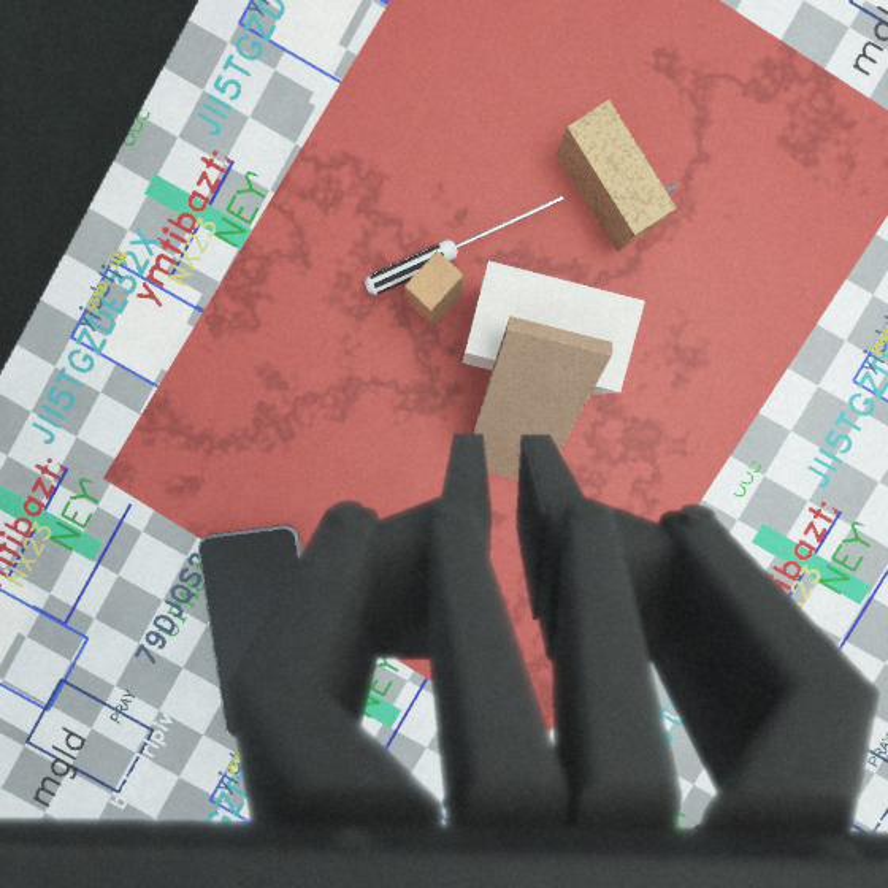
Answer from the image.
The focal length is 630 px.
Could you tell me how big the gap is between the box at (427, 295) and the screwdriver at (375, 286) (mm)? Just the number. 4
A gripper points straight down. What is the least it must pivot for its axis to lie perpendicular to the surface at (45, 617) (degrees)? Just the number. 0
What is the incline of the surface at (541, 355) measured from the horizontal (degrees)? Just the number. 52
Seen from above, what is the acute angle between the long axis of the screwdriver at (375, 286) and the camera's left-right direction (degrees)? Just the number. 24
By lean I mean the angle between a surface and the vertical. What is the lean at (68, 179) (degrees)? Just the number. 0
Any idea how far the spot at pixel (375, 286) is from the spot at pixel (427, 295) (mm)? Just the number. 70
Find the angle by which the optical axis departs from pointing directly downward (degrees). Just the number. 3
